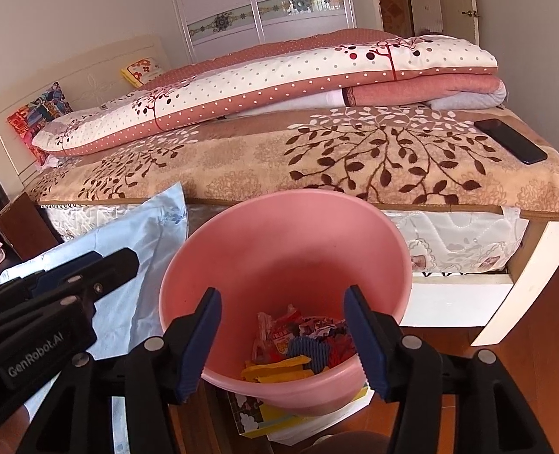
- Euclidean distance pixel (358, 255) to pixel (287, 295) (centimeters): 12.9
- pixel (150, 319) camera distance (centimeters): 23.6
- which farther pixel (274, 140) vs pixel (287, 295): pixel (274, 140)
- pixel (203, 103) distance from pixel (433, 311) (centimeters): 71.2
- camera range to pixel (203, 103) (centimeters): 58.5
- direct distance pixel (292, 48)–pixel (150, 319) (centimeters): 144.7
